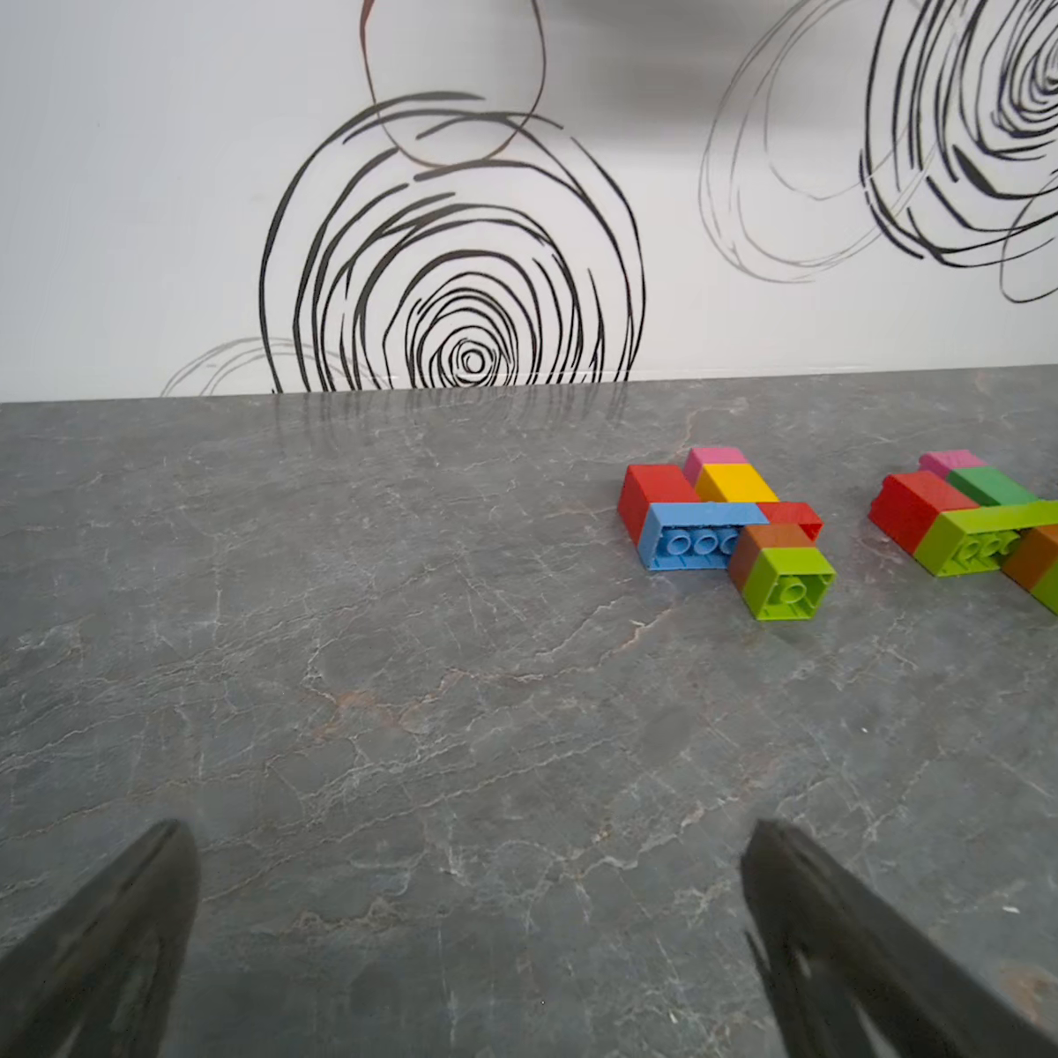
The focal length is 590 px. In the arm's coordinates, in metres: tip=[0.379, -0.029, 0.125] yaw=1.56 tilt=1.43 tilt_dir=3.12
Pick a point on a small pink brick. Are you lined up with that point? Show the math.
Small pink brick: at (938, 460)
Going straight down, the gripper lands: below the picture
Gap right in the picture ≈ 0.317 m
Gap up in the picture ≈ 0.300 m
Picture right, in the arm's axes = (cos(yaw), sin(yaw)) = (cos(1.56), sin(1.56)) = (0.011, 1.000)
Picture up, in the arm's axes = (-sin(yaw), cos(yaw)) = (-1.000, 0.011)
Move = gap right × picture right + gap up × picture up = 0.317 × (0.011, 1.000) + 0.300 × (-1.000, 0.011) = (-0.297, 0.320) m
Target = tip + move = (0.379, -0.029) + (-0.297, 0.320) = (0.082, 0.291) m
Distance to move = √((-0.297)² + 0.320²) = 0.437 m
Lined up (within 0.02 m)? 0.437 ≥ 0.02, so no
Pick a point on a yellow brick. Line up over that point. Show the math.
Yellow brick: at (733, 482)
Going straight down, the gripper lands: below the picture
Gap right in the picture ≈ 0.162 m
Gap up in the picture ≈ 0.260 m
Picture right, in the arm's axes = (cos(yaw), sin(yaw)) = (cos(1.56), sin(1.56)) = (0.011, 1.000)
Picture up, in the arm's axes = (-sin(yaw), cos(yaw)) = (-1.000, 0.011)
Move = gap right × picture right + gap up × picture up = 0.162 × (0.011, 1.000) + 0.260 × (-1.000, 0.011) = (-0.258, 0.165) m
Target = tip + move = (0.379, -0.029) + (-0.258, 0.165) = (0.121, 0.136) m
Distance to move = √((-0.258)² + 0.165²) = 0.306 m
Lined up already (within 0.02 m)? 0.306 ≥ 0.02, so no
